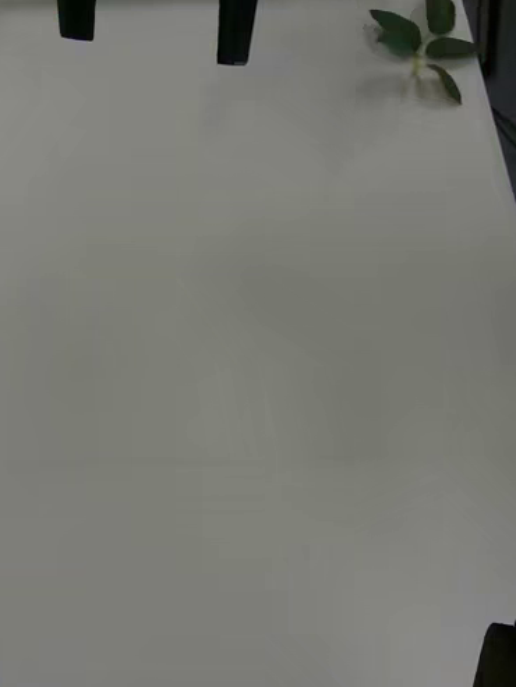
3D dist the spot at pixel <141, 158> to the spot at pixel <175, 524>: 29.5 cm
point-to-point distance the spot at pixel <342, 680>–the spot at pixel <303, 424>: 15.2 cm
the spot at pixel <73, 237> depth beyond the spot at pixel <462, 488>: 7.1 cm
